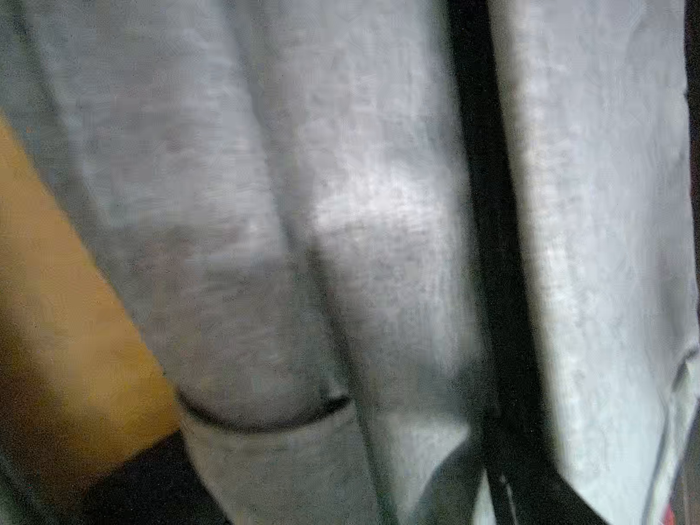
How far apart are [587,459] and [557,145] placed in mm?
87

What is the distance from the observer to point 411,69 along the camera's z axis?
0.212ft

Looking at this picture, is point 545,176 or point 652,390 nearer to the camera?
point 545,176

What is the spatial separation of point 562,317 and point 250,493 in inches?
3.44

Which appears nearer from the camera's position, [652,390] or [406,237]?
[406,237]

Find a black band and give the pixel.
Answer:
(496, 273)

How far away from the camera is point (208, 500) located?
6.8 centimetres

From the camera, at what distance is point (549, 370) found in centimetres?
7.7

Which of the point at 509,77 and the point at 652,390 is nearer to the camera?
the point at 509,77

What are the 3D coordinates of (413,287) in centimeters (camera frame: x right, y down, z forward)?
(1.7, 0.6, 7.6)

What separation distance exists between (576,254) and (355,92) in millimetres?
70

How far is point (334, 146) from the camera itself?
6.3 centimetres

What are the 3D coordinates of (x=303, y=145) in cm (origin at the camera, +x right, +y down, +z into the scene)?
(-1.0, -2.3, 6.2)

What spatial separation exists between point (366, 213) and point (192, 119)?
0.127 ft

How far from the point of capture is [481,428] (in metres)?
0.091

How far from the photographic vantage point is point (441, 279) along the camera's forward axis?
80 mm

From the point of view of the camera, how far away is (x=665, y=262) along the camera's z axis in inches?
5.22

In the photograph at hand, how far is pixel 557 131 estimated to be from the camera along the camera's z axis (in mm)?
68
